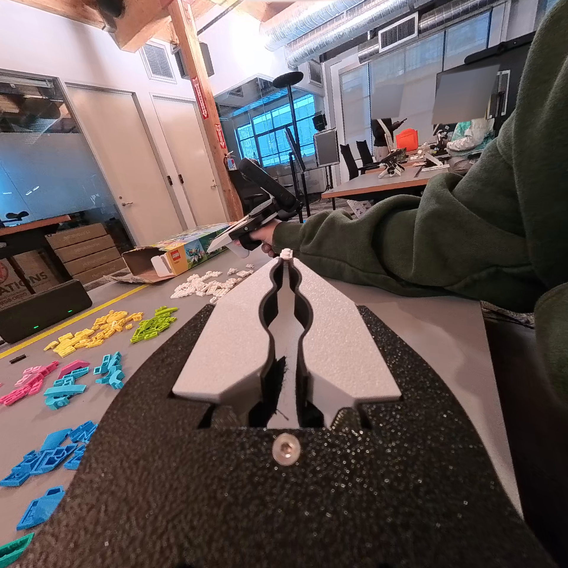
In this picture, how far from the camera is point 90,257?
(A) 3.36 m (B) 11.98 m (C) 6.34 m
(A)
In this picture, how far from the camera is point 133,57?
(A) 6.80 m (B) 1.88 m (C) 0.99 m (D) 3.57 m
(D)
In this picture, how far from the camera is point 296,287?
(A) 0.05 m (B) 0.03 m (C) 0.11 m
(C)
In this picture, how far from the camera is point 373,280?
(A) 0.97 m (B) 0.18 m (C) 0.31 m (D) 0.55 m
(C)
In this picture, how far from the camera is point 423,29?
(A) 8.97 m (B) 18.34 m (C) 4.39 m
(C)
